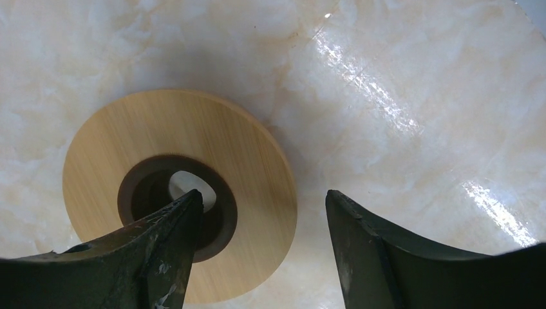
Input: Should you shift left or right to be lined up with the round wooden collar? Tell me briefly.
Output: Confirmed: left.
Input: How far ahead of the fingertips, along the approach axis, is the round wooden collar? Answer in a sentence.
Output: The round wooden collar is 0.010 m ahead.
